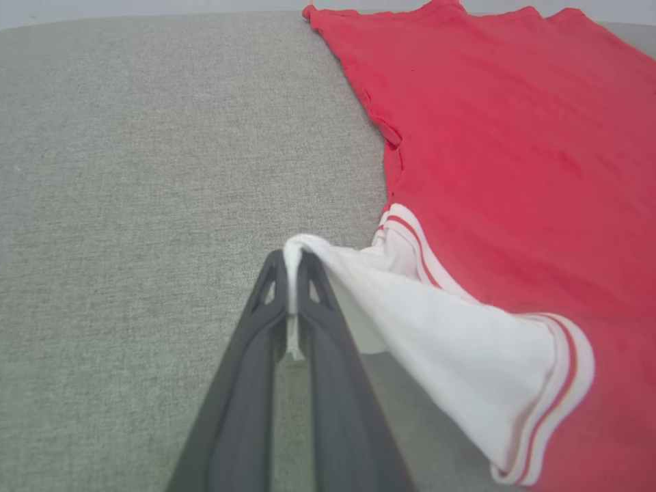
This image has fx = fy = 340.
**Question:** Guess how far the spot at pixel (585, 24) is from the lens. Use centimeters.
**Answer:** 37.0

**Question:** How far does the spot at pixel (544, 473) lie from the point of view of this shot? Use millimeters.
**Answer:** 139

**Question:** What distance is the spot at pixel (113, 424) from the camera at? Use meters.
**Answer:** 0.128

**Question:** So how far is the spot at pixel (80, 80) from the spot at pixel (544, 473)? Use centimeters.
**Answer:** 37.3

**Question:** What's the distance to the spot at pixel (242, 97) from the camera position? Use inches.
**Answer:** 9.2

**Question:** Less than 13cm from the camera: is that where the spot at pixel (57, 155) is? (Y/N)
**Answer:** N.

